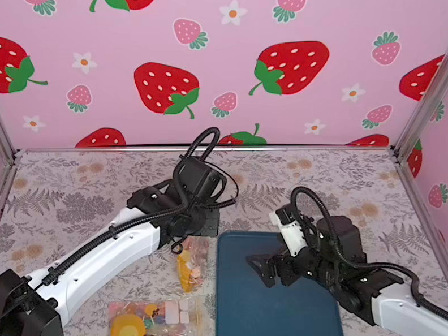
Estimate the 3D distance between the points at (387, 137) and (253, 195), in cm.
47.8
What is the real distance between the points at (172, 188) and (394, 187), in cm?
79.7
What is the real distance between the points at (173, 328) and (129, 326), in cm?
9.5
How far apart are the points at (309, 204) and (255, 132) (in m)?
0.283
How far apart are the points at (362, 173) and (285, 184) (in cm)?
23.5
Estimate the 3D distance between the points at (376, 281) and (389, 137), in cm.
76.7
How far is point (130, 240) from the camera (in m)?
0.543
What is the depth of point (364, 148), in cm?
128.5
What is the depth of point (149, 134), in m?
1.263
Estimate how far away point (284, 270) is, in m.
0.768
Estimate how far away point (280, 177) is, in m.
1.186
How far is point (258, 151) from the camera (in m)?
1.255
